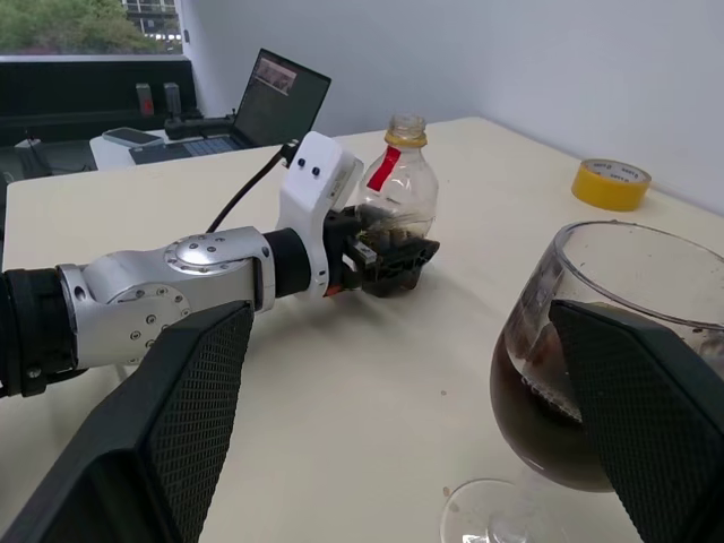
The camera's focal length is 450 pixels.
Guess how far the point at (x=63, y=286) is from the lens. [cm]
24.5 cm
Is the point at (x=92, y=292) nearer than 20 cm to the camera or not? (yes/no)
no
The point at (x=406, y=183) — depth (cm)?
36.3 cm
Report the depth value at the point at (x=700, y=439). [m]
0.060 m
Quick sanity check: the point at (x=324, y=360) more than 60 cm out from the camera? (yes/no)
no
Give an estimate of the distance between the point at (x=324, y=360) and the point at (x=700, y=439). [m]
0.302 m
